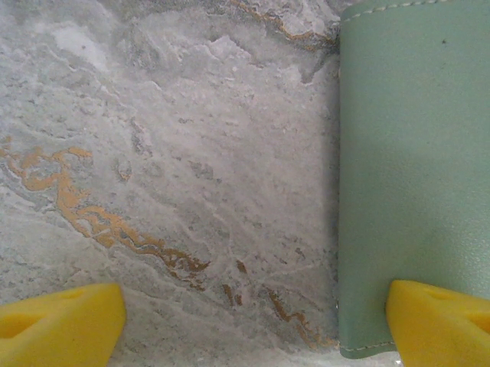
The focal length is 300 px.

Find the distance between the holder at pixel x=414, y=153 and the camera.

Roughly 8.3 cm

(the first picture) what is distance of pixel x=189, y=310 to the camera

Roughly 9.5 cm

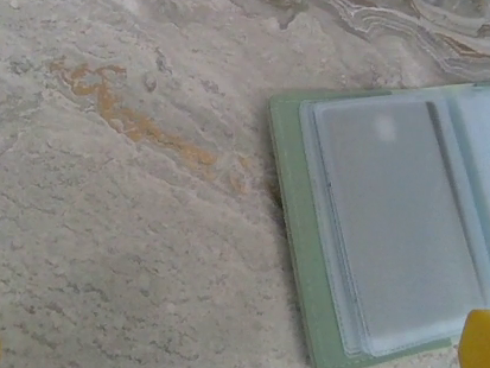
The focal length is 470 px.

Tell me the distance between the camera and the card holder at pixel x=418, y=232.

Roughly 18.5 cm

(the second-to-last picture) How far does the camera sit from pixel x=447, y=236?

Roughly 8.5 cm

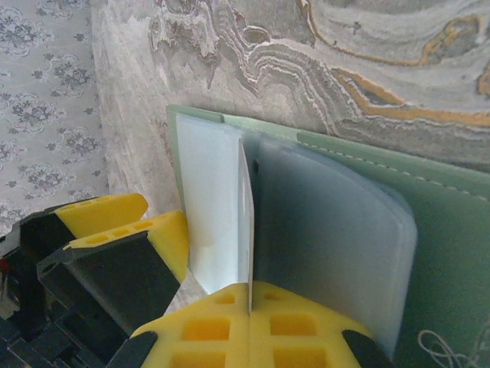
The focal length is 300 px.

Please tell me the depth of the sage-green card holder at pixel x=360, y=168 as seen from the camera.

Roughly 7.6 cm

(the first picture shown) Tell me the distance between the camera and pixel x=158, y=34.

Roughly 9.0 cm

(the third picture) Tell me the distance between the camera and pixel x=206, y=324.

Roughly 7.2 cm

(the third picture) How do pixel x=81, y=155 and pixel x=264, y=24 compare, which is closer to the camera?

Pixel x=264, y=24

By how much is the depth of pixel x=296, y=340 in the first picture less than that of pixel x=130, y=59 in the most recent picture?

16.0 cm

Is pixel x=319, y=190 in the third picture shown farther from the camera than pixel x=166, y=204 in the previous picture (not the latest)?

No

